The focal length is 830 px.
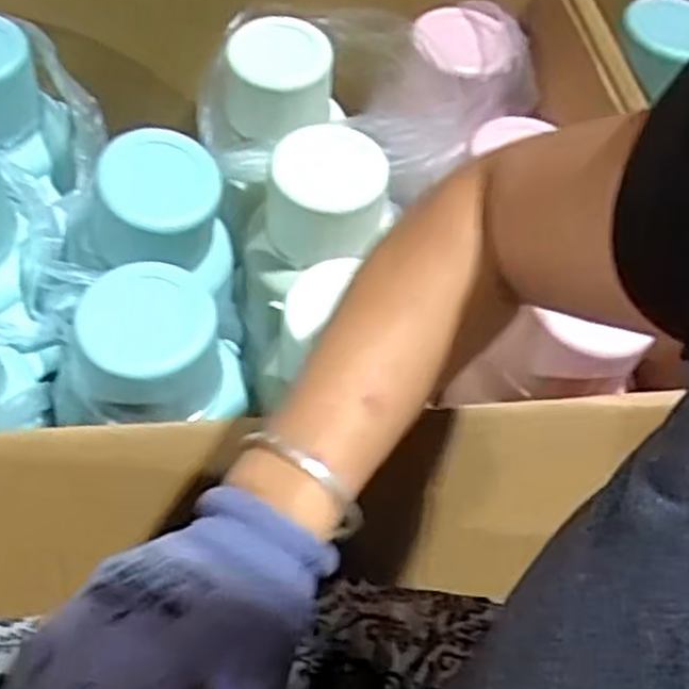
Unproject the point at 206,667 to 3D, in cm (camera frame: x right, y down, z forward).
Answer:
(-5.0, 11.6, 29.7)

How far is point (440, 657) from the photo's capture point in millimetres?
457

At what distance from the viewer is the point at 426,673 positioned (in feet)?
1.462

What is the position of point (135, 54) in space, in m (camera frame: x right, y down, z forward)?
(-0.223, -0.310, 0.864)

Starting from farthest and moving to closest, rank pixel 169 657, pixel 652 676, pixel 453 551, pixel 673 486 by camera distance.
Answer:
pixel 453 551 → pixel 169 657 → pixel 673 486 → pixel 652 676

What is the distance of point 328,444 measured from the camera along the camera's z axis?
36.1 centimetres

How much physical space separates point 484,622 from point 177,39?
660 millimetres

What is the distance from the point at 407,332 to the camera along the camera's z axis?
0.388 m

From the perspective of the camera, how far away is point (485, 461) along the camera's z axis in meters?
0.586

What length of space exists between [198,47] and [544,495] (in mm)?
587

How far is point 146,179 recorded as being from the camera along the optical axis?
662 millimetres

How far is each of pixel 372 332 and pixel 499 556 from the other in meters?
0.289

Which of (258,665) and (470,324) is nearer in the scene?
(258,665)

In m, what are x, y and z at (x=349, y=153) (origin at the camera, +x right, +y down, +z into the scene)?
(0.004, -0.166, 0.718)

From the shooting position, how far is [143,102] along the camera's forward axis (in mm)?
940

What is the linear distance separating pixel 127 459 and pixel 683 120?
14.69 inches

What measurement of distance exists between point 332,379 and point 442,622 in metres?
0.190

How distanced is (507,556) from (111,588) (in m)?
0.371

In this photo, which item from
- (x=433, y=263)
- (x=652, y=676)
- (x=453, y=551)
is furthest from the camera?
(x=453, y=551)

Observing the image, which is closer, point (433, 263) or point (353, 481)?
point (353, 481)

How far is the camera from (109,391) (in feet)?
1.917

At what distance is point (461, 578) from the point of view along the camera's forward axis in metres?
0.617

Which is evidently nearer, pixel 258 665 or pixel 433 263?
pixel 258 665
